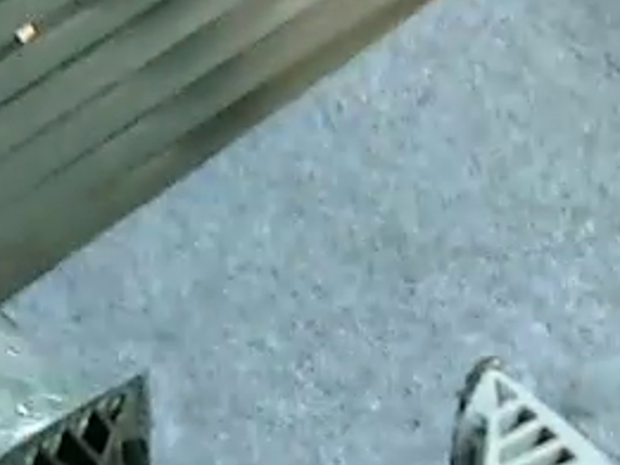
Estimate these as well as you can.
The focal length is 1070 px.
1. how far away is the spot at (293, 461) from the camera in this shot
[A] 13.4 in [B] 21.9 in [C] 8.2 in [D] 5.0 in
A
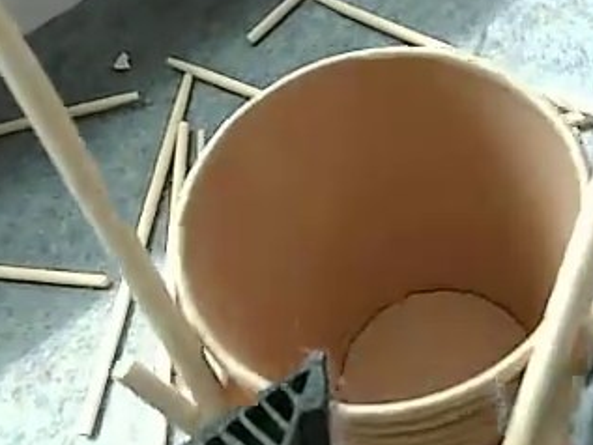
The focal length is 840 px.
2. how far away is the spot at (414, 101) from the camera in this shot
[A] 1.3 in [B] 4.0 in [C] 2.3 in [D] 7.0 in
D
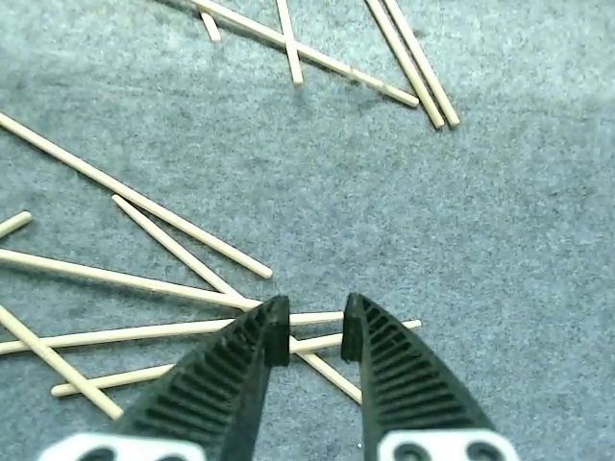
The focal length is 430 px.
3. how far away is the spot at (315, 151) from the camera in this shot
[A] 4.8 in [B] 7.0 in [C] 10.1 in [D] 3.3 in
C
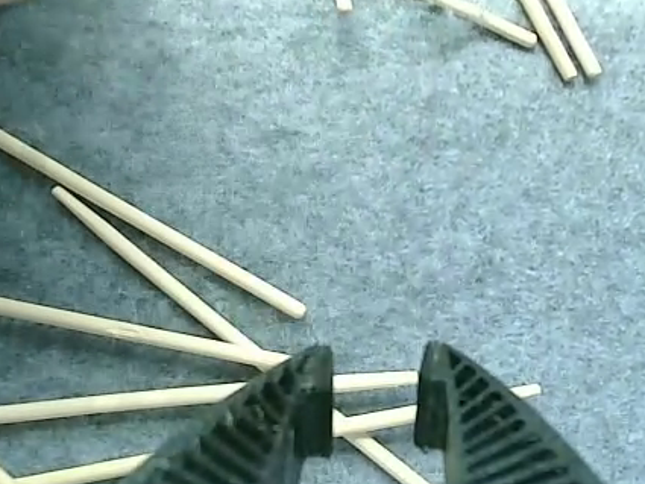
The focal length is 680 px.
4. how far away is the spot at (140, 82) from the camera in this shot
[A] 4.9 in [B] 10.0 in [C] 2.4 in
B
